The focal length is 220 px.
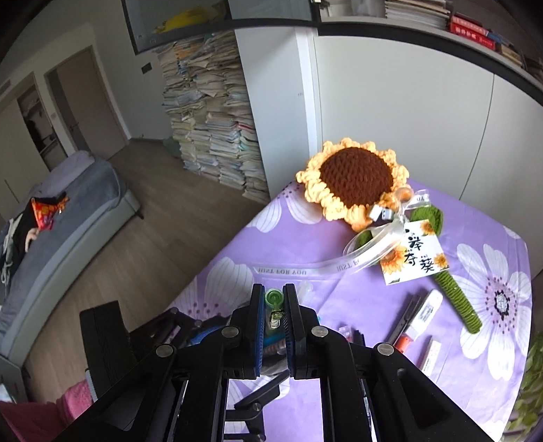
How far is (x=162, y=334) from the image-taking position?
0.15 m

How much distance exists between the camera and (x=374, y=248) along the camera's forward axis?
0.821ft

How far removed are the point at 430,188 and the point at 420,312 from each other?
0.978 feet

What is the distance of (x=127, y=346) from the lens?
0.07 metres

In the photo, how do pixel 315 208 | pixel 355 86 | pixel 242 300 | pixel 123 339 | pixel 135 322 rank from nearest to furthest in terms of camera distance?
pixel 123 339 → pixel 242 300 → pixel 315 208 → pixel 355 86 → pixel 135 322

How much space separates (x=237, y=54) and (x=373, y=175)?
0.70m

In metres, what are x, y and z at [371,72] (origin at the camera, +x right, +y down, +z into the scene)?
(0.275, -0.417, 0.446)

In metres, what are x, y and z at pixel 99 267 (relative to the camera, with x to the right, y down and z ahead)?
(-1.135, 0.284, 1.060)

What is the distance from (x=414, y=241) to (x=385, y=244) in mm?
61

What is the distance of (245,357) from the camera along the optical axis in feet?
0.22

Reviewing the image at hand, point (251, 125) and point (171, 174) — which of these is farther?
point (171, 174)

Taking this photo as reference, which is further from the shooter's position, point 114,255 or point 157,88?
point 157,88

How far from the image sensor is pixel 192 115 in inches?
45.84

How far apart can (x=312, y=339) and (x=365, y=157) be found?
1.086ft

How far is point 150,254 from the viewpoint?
107.9 centimetres

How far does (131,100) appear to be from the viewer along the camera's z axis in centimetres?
210.6

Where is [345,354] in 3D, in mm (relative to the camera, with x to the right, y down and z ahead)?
(26, 46, 62)

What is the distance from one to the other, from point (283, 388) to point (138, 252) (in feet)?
4.01

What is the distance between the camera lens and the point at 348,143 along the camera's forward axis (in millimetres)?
407

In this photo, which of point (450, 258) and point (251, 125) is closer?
point (450, 258)

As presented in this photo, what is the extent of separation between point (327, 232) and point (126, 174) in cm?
240.9

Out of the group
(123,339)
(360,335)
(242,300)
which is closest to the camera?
(123,339)

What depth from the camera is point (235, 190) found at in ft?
4.39
